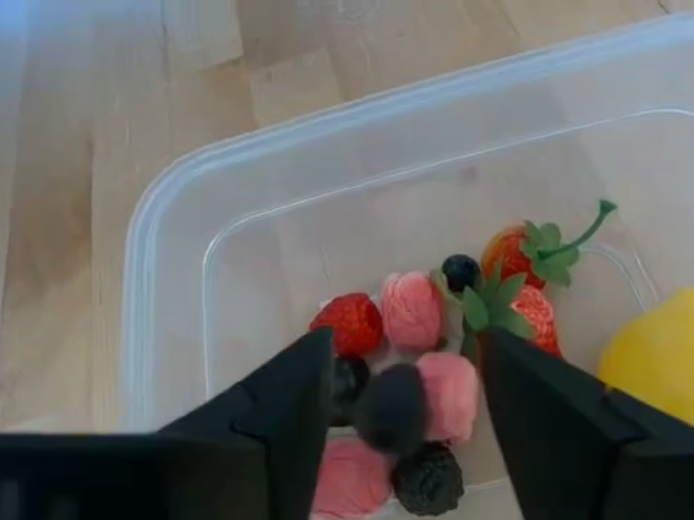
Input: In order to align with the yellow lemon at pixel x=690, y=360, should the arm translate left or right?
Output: Right.
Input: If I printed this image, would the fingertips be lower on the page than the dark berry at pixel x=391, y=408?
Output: No.
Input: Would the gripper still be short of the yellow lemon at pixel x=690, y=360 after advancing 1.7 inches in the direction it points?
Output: No.
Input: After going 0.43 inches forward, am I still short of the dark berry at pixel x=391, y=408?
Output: Yes.
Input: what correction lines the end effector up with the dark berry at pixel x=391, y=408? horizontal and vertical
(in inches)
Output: Left: 0.1 inches; down: 1.4 inches.
